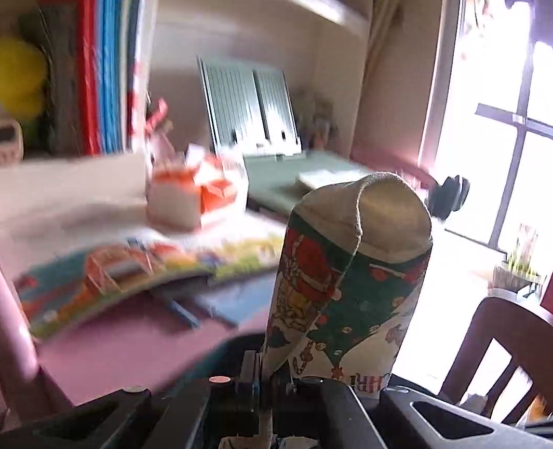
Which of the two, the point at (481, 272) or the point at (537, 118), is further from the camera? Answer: point at (481, 272)
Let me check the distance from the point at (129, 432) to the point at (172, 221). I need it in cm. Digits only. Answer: 43.5
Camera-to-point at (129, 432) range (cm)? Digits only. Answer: 6.9
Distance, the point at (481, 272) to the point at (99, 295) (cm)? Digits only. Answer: 280.0
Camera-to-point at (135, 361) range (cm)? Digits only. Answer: 28.1
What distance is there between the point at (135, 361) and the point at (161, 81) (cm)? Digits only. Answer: 67.7
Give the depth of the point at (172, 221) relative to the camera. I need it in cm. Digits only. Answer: 48.9
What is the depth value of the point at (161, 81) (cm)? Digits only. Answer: 79.0
